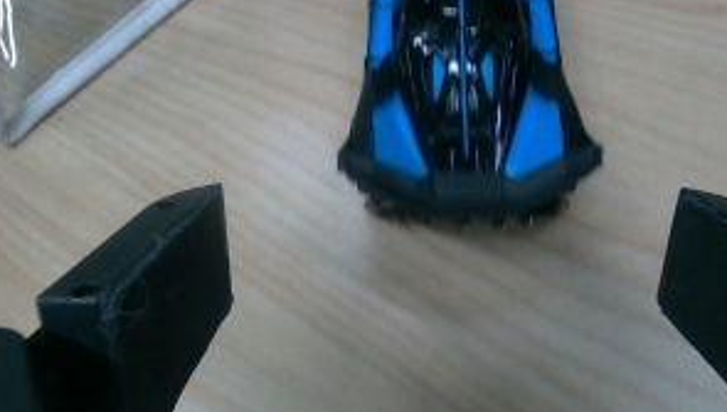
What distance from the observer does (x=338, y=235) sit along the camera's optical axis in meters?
0.17

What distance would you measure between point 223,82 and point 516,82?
0.381 feet

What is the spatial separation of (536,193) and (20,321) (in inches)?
6.23

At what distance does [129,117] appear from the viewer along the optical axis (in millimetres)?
209

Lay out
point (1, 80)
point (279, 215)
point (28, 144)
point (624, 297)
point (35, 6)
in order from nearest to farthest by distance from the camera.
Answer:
1. point (624, 297)
2. point (279, 215)
3. point (28, 144)
4. point (1, 80)
5. point (35, 6)

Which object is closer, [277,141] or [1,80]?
[277,141]

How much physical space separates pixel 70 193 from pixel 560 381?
0.562 feet

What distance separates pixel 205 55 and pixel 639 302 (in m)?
0.18

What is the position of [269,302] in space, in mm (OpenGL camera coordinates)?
(-27, -28, -160)

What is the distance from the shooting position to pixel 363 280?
159 millimetres

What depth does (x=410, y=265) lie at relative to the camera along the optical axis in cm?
15.9

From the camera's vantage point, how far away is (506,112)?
14.8cm

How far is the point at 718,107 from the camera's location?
6.74 inches

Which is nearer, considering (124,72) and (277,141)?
(277,141)

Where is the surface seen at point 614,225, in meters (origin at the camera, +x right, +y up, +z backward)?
(0.075, -0.006, -0.155)

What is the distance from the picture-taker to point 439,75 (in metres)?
0.15

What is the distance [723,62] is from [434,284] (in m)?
0.13

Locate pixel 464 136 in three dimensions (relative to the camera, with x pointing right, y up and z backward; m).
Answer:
(0.028, 0.019, -0.146)

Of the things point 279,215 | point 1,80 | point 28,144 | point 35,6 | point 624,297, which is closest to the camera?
point 624,297

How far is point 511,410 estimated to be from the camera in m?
0.13

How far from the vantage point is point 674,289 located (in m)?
0.09

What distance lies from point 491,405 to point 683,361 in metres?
0.05

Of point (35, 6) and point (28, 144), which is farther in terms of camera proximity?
point (35, 6)
